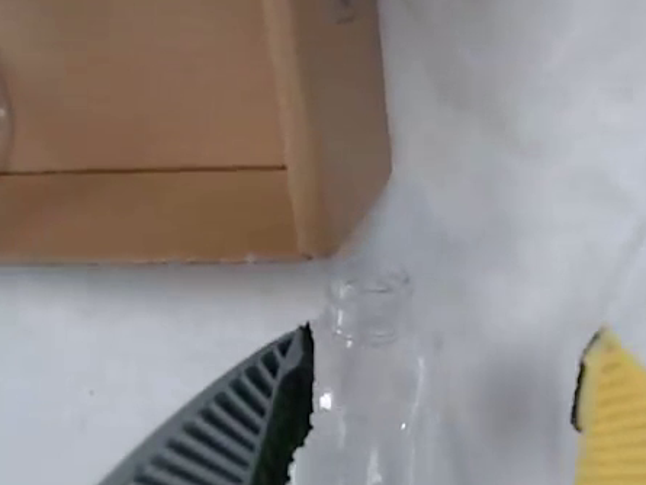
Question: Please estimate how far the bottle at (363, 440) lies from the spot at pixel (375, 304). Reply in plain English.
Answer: A straight line from the bottle at (363, 440) to the spot at pixel (375, 304) would be 1.8 in long.

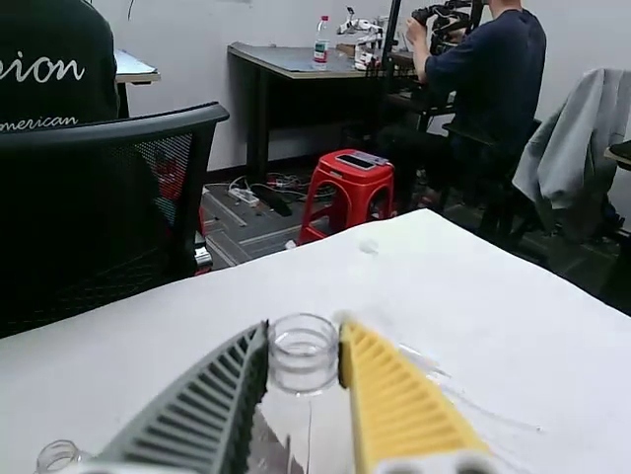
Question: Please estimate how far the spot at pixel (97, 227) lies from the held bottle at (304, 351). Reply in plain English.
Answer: A straight line from the spot at pixel (97, 227) to the held bottle at (304, 351) would be 22.3 in long.

